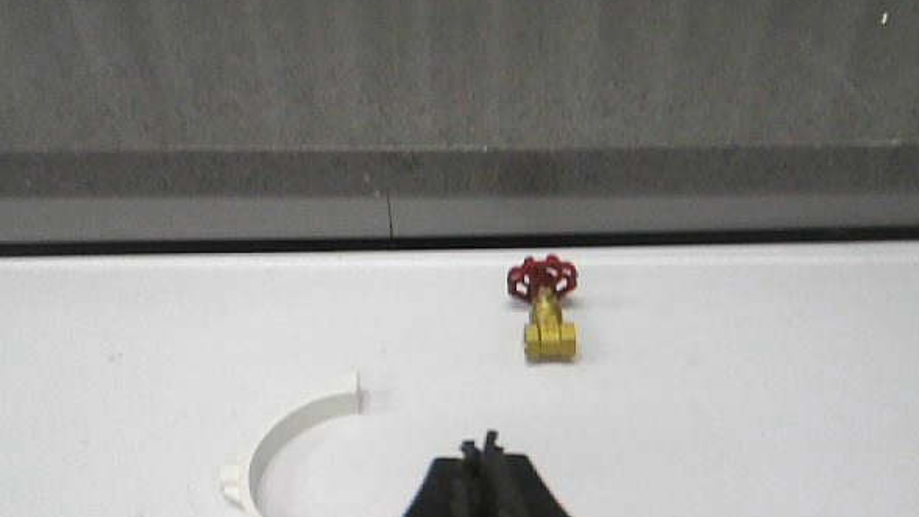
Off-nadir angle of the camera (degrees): 53 degrees
